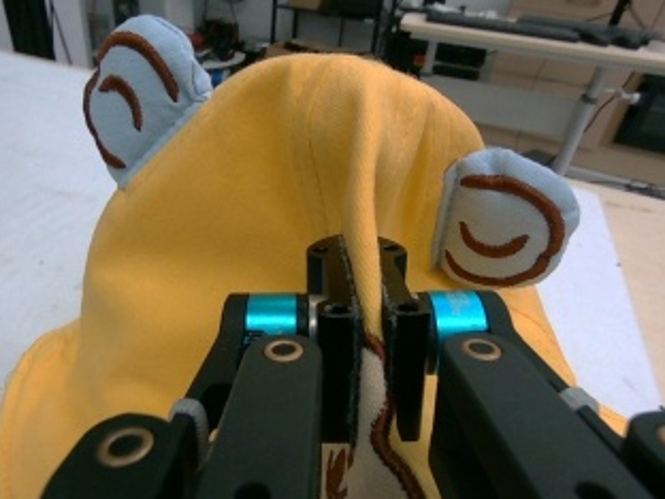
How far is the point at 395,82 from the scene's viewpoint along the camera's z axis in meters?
0.14

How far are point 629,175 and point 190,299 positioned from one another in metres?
2.69

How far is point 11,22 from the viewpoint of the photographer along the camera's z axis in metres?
1.26

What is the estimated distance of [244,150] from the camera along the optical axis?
149 millimetres

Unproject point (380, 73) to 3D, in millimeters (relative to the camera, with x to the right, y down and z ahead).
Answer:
(14, -53, 140)

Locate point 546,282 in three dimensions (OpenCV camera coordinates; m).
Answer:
(0.134, 0.021, 0.300)

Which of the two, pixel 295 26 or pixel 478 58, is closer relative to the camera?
pixel 478 58

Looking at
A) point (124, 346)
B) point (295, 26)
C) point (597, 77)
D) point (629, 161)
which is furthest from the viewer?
point (295, 26)

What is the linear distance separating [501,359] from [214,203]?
0.11 metres

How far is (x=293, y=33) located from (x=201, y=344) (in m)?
3.44

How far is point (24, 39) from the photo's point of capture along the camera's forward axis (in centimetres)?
128.4

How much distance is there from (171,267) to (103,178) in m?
0.20

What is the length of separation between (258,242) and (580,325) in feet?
0.66

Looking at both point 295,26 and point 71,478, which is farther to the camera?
point 295,26

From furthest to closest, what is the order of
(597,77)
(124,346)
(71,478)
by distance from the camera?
(597,77)
(124,346)
(71,478)

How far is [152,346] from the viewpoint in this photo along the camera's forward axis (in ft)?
0.52

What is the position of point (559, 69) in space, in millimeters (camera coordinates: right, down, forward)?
(1050, -838, 2212)

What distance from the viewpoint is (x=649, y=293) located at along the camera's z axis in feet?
1.06

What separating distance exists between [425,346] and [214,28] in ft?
11.45

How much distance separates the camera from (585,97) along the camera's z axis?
1.70 m

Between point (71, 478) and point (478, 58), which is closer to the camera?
point (71, 478)

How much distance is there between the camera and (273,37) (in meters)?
3.14

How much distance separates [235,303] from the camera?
87mm
